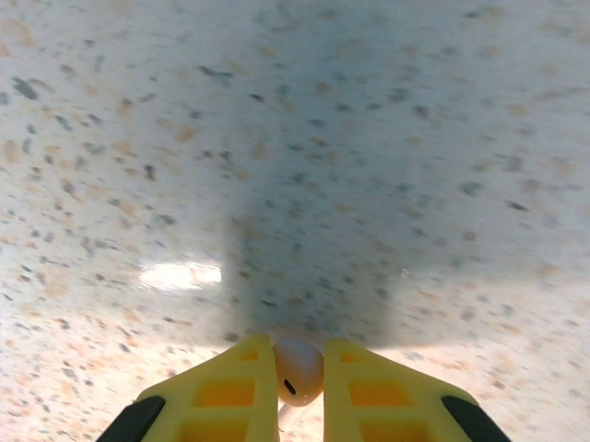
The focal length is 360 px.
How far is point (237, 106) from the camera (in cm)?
7.5
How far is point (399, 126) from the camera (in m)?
0.075
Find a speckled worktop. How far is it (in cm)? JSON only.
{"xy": [387, 138], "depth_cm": 7.6}
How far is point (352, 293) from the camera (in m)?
0.091
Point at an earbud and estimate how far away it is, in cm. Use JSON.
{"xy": [297, 368], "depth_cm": 8.6}
